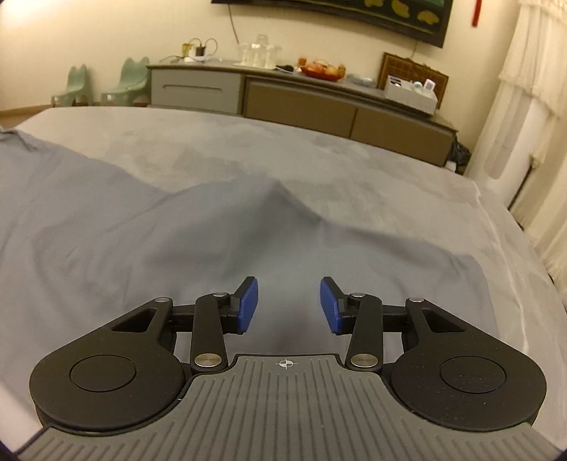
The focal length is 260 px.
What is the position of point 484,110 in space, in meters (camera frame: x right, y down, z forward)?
(1.316, -0.849, 1.272)

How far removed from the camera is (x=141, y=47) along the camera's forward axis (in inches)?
53.76

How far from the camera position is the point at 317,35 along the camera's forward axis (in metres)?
1.26

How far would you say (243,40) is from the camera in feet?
4.36

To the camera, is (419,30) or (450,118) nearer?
(419,30)

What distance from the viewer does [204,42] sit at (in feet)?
4.42

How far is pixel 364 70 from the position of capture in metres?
1.35

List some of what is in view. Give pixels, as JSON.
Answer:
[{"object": "bed", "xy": [354, 149]}]

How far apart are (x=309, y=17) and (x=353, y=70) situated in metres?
0.43

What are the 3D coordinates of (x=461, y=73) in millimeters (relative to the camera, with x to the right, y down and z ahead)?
(1103, -1039, 1180)

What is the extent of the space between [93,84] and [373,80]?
7.442 ft

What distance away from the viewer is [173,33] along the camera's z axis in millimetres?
1301

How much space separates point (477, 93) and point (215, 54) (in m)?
1.75

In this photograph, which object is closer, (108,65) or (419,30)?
(419,30)

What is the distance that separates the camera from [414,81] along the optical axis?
51.91 inches

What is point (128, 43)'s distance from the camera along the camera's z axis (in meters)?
1.33

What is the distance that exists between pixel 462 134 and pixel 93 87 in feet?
9.72
